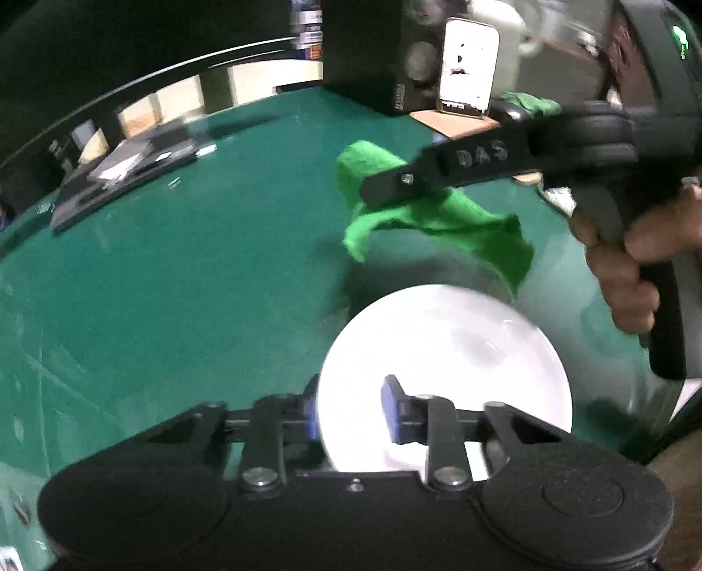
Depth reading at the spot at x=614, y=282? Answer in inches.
About 4.4 in
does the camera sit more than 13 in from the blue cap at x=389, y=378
Not visible
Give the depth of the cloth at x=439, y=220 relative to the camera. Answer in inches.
About 6.2 in
